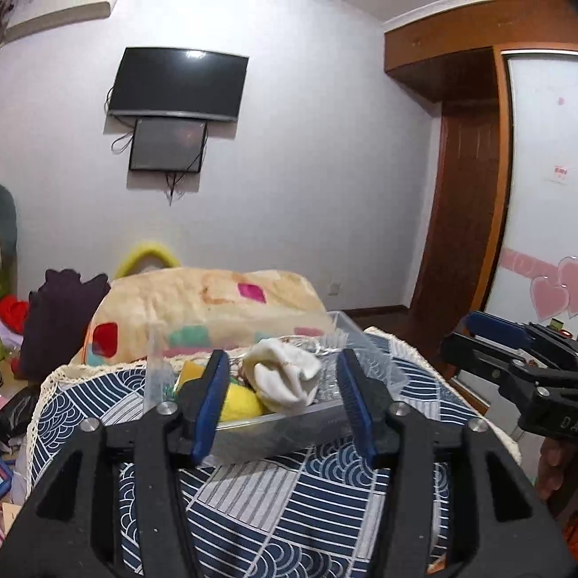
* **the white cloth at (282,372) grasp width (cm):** 7.6
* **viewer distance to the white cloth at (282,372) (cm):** 21.7
